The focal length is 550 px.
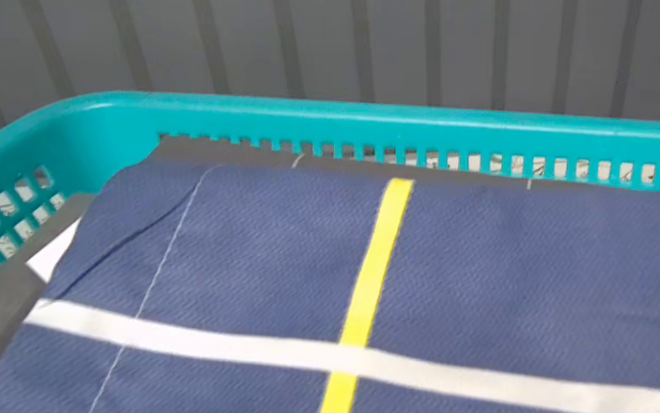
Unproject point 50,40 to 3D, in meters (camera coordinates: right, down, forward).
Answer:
(-0.183, -0.106, 0.466)

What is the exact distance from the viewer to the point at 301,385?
0.573 feet

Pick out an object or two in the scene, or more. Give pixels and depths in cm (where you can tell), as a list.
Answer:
- teal basket (403, 115)
- folded pillowcase (443, 306): 17.8 cm

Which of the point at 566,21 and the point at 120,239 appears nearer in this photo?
the point at 120,239

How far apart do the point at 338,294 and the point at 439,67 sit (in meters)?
0.284

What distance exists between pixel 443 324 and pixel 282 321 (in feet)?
0.170

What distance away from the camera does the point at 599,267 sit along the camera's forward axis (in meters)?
0.171

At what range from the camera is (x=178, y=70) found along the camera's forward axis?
46.2cm

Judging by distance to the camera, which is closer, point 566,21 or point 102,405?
point 102,405

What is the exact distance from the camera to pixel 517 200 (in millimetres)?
194

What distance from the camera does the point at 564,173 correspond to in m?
0.231

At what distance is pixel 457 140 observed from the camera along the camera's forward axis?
0.244 meters

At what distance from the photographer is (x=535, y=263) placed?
0.179 metres

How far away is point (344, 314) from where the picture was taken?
0.605 ft

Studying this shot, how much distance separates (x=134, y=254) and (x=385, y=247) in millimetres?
88

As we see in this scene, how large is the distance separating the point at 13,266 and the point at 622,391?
0.700ft

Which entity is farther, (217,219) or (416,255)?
(217,219)

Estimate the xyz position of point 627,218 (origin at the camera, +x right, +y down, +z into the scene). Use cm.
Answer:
(10.6, 0.4, 17.9)
